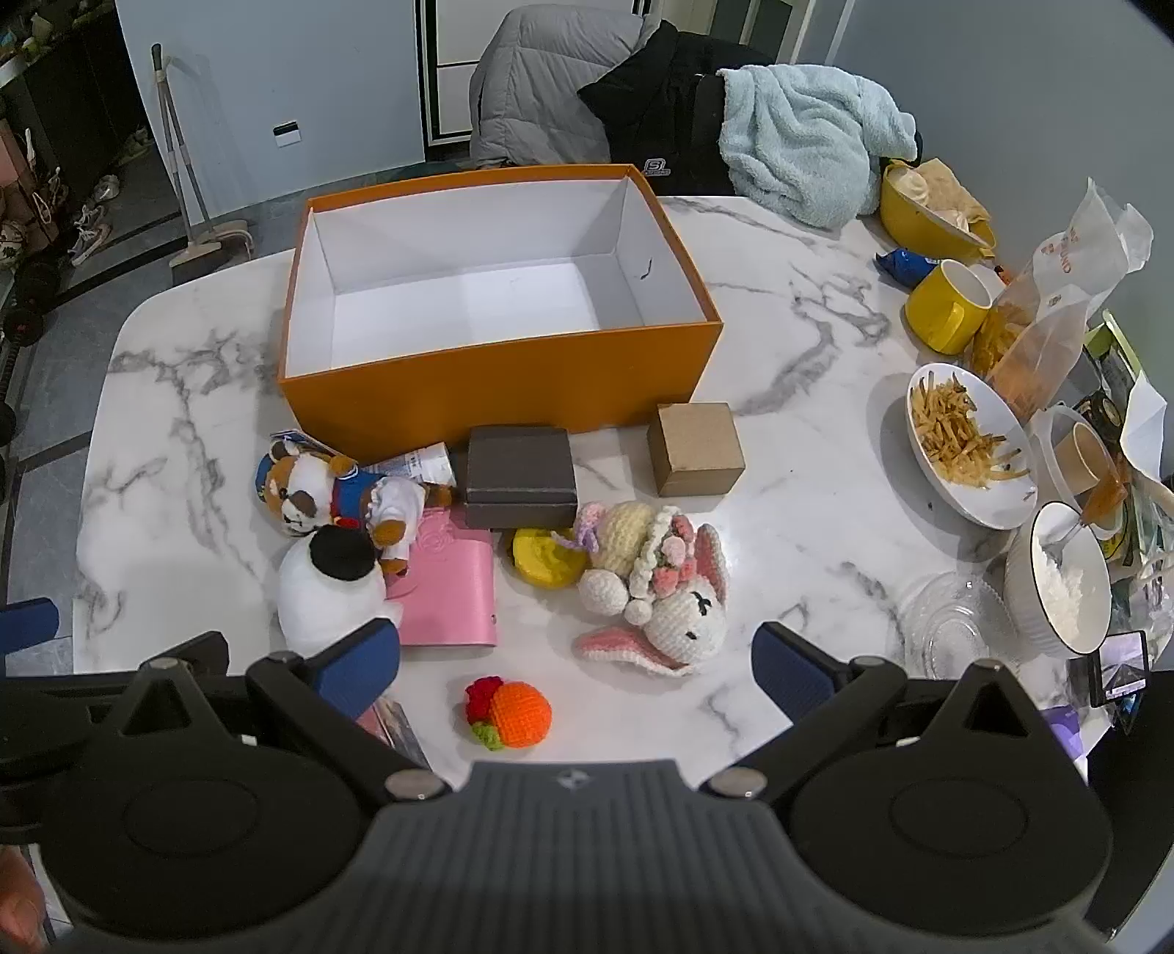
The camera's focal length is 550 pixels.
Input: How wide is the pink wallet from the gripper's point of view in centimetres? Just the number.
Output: 6.1
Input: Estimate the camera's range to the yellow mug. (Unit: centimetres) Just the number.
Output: 45.2
